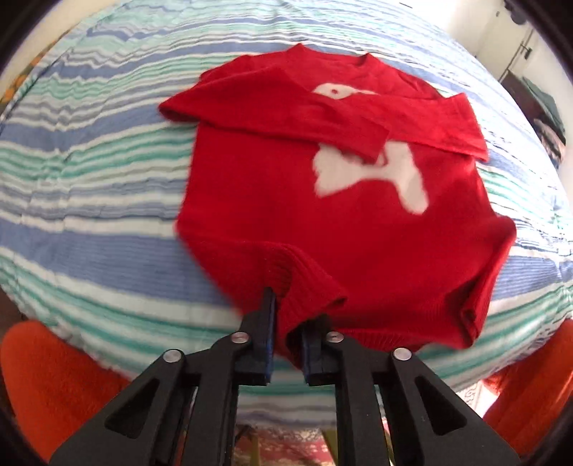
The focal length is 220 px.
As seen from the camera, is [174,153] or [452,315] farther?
[174,153]

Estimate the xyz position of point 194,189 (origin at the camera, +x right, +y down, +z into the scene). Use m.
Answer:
(-0.077, -0.041, 0.176)

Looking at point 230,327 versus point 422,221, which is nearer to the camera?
point 230,327

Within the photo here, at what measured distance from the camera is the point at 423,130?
0.21 metres

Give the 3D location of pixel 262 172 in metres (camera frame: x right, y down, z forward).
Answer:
(-0.018, -0.054, 0.182)

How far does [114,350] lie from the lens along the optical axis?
12.0cm

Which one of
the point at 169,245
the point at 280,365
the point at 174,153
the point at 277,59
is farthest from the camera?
the point at 277,59

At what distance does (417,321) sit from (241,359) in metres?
0.14

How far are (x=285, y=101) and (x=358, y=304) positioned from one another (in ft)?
0.68

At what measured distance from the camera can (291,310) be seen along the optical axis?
3.65 inches

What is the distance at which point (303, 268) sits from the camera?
10.5cm

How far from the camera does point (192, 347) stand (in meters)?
0.13

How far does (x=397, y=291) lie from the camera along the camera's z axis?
0.14 meters

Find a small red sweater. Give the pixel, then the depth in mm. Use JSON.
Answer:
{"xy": [286, 200], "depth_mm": 173}

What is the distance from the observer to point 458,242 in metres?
0.16

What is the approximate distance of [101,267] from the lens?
5.76 inches

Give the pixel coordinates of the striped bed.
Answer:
(89,179)

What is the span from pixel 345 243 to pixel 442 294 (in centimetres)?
10.1

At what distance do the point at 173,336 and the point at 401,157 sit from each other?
0.26m
